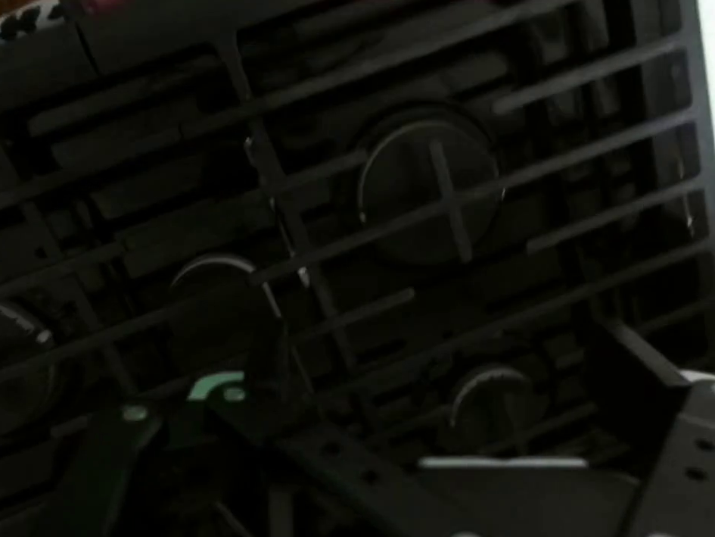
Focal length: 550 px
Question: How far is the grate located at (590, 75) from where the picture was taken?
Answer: 37.2 centimetres, roughly.

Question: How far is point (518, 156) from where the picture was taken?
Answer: 41.0 centimetres, roughly.

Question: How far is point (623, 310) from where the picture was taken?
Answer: 44.6 centimetres, roughly.

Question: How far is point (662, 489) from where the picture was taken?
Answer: 8.1 centimetres, roughly.

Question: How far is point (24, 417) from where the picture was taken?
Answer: 38.7 centimetres, roughly.

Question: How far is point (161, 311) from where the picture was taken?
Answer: 35.5 centimetres, roughly.

